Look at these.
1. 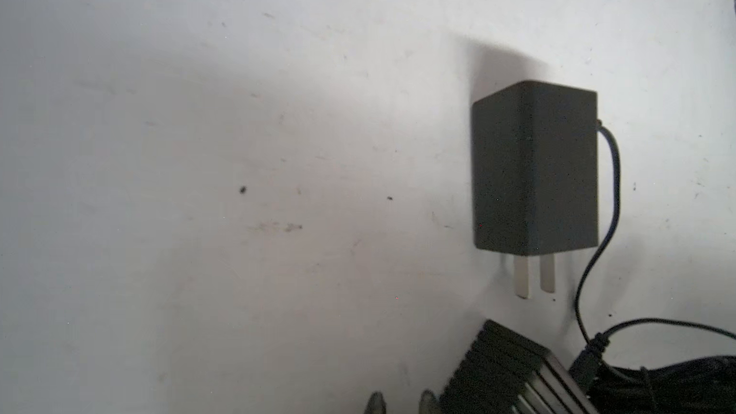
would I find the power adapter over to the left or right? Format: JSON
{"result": "right"}
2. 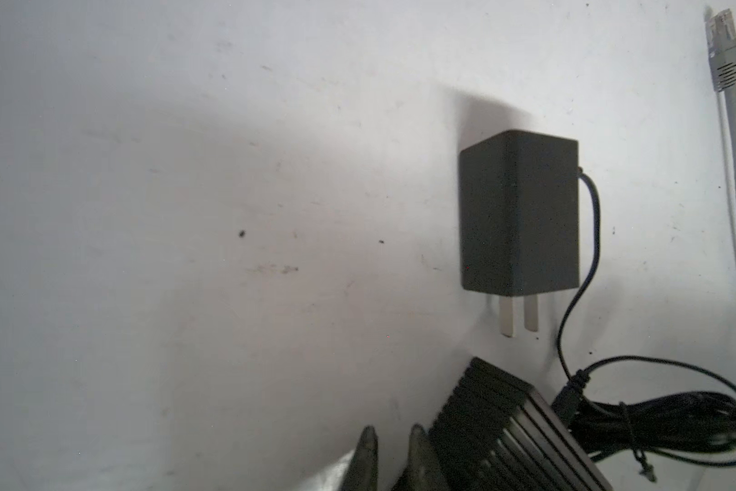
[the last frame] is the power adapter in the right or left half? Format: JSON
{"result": "right"}
